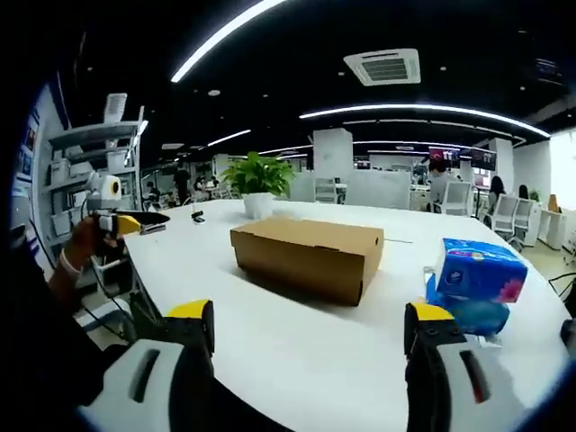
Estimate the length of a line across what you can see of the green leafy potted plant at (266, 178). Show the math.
Actual span: about 27.8 cm
Opposite edges: (242, 195), (289, 164)
Span in pixels = sqrt((289 - 242)^2 + (195 - 164)^2) = 56 px
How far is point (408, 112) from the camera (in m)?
3.555
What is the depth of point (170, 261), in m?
0.431
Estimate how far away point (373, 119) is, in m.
4.403
